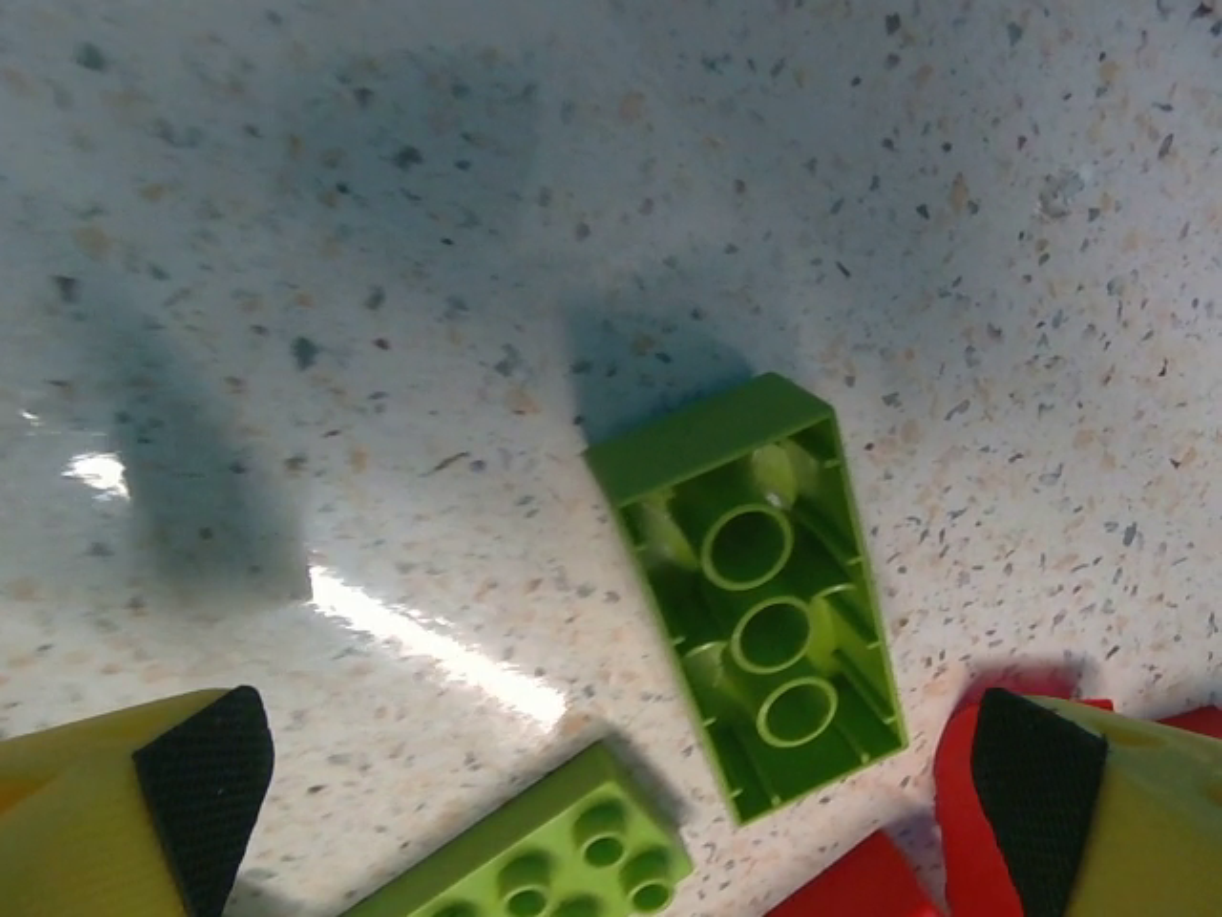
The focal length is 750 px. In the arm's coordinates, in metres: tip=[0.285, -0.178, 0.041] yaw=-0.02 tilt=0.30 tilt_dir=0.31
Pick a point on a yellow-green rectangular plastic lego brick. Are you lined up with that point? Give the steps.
Yellow-green rectangular plastic lego brick: pixel (757, 597)
Going straight down, the gripper lands at: (567, 597)
Offset right in the image ~ 0.023 m
Offset up in the image ~ 0.008 m
Image right, in the arm's axes = (cos(yaw), sin(yaw)) = (cos(-0.02), sin(-0.02)) = (1.000, -0.020)
Image up, in the arm's axes = (-sin(yaw), cos(yaw)) = (0.020, 1.000)
Move = offset right * image right + offset up * image up = 0.023 * (1.000, -0.020) + 0.008 * (0.020, 1.000) = (0.023, 0.008) m
Target = tip + move = (0.285, -0.178) + (0.023, 0.008) = (0.308, -0.170) m
Length of the move = sqrt(0.023**2 + 0.008**2) = 0.024 m
Lined up (within 0.02 m)? 0.024 >= 0.02, so no
